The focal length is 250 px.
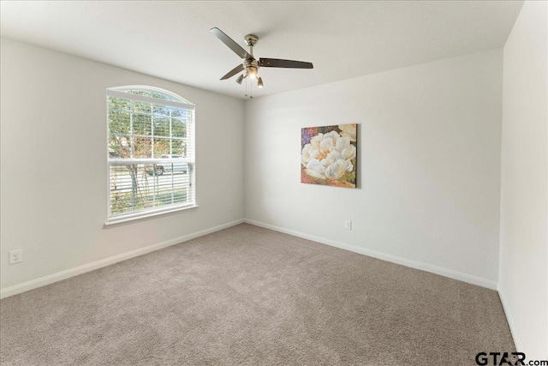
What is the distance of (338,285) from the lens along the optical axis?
2.69 metres

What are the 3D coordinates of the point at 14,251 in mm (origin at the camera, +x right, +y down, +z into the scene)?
(-2535, 670, 2477)

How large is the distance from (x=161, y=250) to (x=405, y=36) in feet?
12.7

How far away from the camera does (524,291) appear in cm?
168

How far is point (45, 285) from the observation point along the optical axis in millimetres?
2633

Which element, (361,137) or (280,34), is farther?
(361,137)

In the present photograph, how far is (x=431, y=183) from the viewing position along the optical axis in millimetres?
2947

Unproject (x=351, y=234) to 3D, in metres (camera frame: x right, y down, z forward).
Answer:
(1.12, 0.74, 3.66)

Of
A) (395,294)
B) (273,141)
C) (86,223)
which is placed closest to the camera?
(395,294)

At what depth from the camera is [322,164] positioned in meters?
3.86

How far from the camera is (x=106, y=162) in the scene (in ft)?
10.2

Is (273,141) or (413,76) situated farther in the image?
(273,141)

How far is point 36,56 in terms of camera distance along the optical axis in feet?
8.32

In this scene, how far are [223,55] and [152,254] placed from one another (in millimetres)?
2728

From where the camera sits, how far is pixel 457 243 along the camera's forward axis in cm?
281

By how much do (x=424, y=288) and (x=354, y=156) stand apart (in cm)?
178

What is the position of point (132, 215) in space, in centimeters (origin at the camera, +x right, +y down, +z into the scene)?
(-190, 44, 340)

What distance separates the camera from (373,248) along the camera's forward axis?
345 centimetres

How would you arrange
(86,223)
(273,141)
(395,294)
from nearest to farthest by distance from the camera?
(395,294) < (86,223) < (273,141)

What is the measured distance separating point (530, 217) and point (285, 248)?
2708 millimetres

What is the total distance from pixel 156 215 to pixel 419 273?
11.5 ft

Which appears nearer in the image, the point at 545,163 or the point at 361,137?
the point at 545,163

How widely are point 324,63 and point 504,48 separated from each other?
171 centimetres
